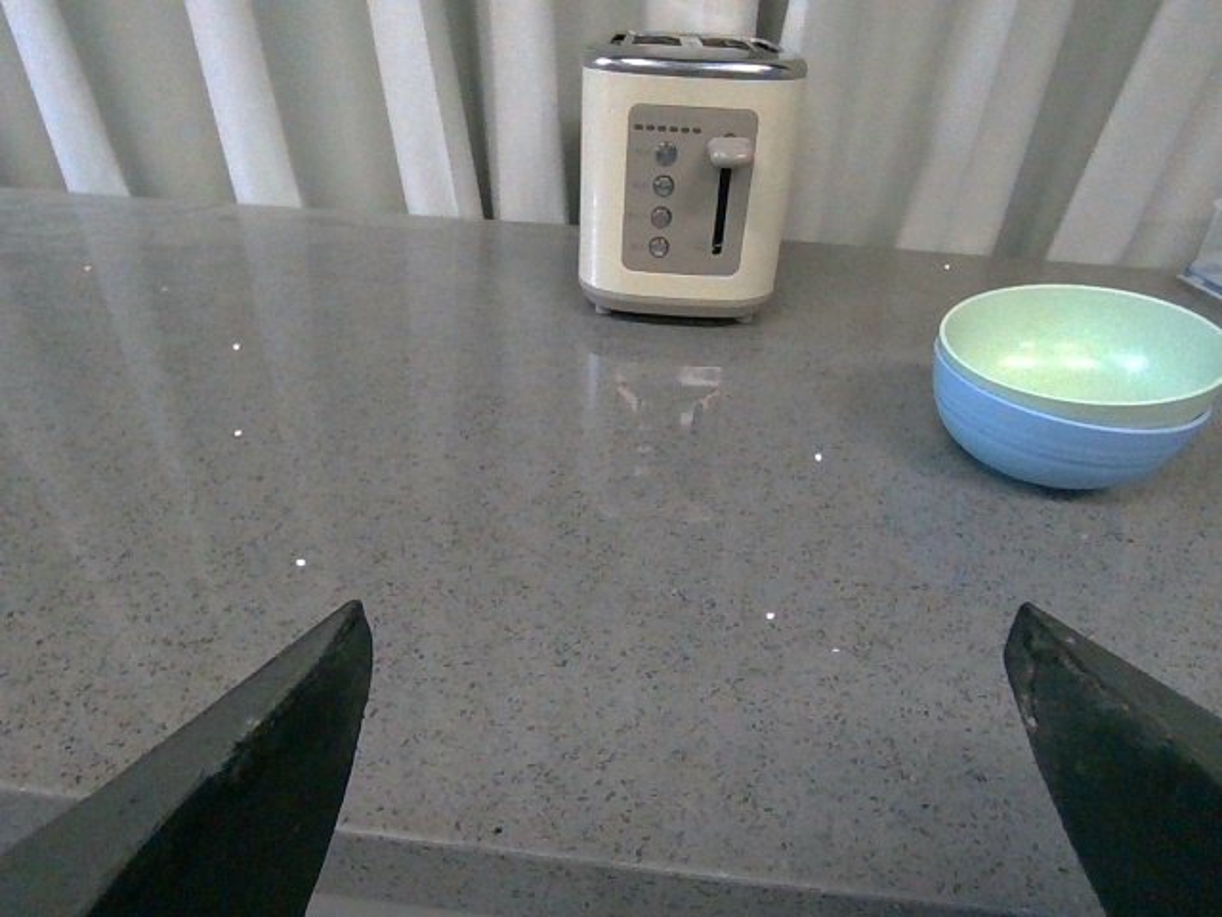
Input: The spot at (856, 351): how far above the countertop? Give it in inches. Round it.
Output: 0
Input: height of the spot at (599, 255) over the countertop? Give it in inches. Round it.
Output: 2
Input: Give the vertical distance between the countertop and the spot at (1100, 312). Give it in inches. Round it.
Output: 3
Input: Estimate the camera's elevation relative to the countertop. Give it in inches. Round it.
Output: 9
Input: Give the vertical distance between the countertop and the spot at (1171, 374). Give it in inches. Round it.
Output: 2
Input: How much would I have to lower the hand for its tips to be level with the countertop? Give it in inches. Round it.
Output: 6
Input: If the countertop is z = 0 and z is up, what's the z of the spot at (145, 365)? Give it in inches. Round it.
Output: 0
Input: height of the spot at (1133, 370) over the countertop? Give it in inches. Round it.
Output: 2
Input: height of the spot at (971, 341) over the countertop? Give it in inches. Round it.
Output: 2
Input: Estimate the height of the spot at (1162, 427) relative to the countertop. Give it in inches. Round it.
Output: 2
